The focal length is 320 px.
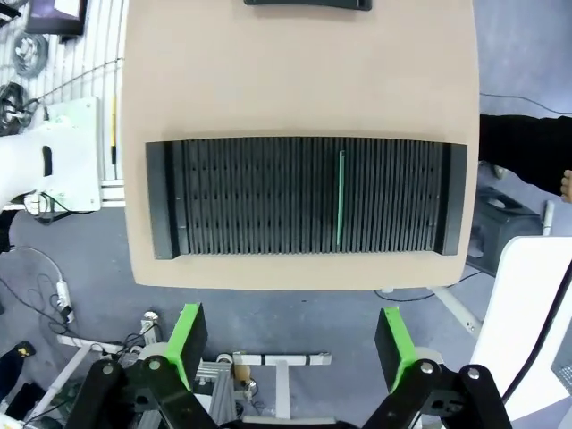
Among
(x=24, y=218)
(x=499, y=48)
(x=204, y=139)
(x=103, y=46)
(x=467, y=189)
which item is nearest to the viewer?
(x=204, y=139)

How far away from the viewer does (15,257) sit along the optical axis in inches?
57.79

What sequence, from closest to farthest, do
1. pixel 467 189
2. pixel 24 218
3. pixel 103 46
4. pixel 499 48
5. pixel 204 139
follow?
pixel 204 139
pixel 467 189
pixel 103 46
pixel 499 48
pixel 24 218

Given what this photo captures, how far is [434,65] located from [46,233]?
1899 millimetres

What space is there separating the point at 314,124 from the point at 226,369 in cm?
139.1

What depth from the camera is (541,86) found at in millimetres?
1222

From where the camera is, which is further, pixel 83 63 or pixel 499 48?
pixel 499 48

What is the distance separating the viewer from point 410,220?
0.481 meters

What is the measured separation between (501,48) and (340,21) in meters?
1.389

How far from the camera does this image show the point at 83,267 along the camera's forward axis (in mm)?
1484

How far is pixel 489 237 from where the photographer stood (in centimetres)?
107.2

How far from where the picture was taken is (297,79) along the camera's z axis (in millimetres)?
448

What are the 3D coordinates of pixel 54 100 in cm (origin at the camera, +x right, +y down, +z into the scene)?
(-53.3, -28.5, 56.3)

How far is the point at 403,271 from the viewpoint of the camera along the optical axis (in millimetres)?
522

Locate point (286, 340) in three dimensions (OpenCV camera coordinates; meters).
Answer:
(0.005, 0.602, 1.581)

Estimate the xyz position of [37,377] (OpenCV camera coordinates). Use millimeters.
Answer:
(-1908, 1183, 1705)

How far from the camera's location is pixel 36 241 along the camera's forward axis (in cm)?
144.9

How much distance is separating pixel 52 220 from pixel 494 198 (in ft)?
5.581

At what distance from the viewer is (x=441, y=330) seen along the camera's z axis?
159.8cm

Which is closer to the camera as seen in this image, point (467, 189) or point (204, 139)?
point (204, 139)

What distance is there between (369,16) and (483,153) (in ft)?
3.090

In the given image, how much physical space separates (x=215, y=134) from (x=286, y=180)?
13.0 centimetres
